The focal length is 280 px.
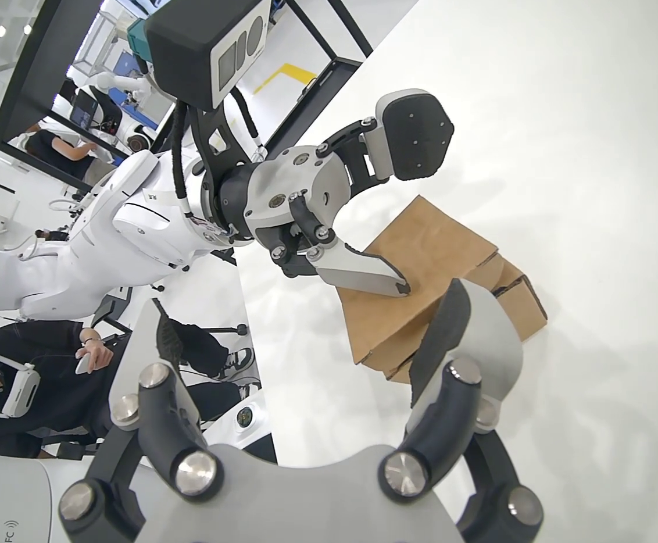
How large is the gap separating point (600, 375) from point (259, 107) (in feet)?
8.79

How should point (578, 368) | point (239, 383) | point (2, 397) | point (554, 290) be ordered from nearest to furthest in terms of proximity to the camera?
point (578, 368), point (554, 290), point (2, 397), point (239, 383)

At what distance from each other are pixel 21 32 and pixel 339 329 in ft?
24.05

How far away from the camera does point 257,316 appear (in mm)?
390

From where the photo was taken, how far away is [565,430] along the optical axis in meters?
0.16

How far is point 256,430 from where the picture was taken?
59.0 centimetres

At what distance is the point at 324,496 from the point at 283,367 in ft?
0.93

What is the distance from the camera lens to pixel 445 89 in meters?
0.33

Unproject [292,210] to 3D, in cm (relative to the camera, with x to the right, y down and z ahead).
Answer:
(-2.3, -3.4, 16.3)

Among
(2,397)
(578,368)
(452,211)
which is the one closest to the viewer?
(578,368)

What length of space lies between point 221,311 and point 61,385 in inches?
32.96

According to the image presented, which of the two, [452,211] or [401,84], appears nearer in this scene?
[452,211]

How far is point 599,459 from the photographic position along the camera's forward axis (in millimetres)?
148

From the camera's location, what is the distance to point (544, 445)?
166 millimetres

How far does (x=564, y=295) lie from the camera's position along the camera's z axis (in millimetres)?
188

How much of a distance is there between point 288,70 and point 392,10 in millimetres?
945

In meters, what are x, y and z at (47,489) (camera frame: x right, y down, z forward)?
(-0.325, 0.254, 0.279)

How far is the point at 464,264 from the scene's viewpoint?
0.465 feet

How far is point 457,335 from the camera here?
0.278 ft

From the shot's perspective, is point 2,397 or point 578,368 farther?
point 2,397

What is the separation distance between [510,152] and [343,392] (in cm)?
26.6

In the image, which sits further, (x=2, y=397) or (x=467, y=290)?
(x=2, y=397)

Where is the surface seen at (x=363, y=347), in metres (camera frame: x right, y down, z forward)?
(0.018, 0.044, 0.160)
